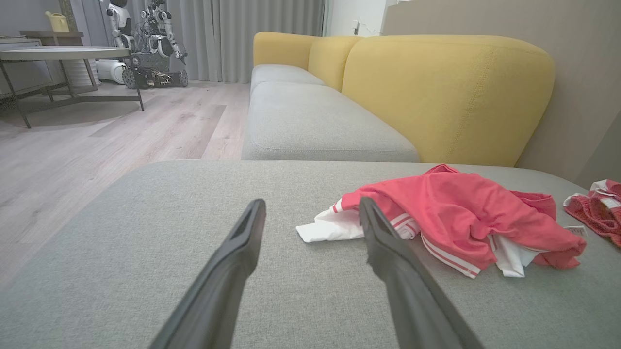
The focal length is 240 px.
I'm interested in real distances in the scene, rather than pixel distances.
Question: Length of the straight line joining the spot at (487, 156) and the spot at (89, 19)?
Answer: Looks like 4.20 m.

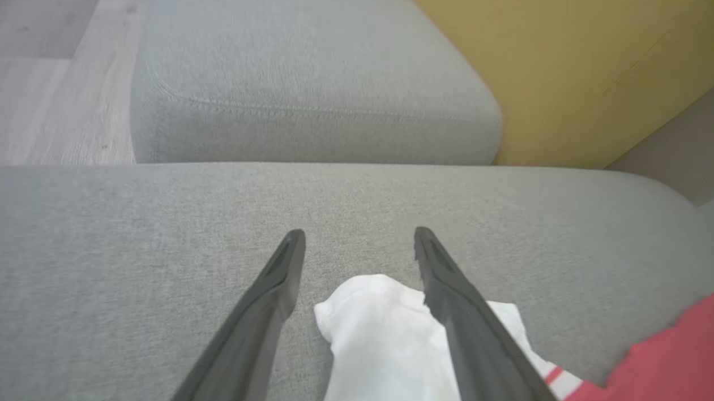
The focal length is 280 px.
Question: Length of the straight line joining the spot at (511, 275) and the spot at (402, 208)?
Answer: Looks like 0.09 m.

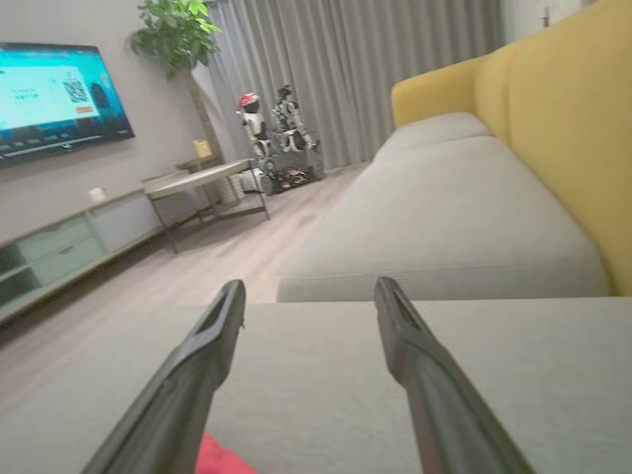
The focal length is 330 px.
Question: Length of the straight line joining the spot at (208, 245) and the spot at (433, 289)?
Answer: Looks like 2.00 m.

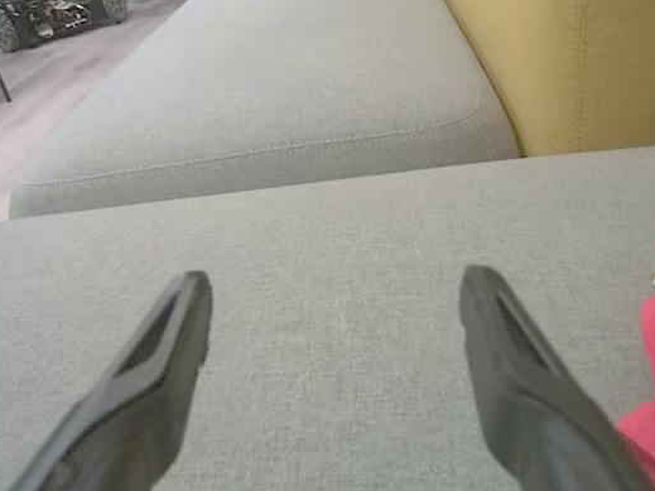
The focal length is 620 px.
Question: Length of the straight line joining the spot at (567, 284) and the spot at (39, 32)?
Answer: Looks like 3.38 m.

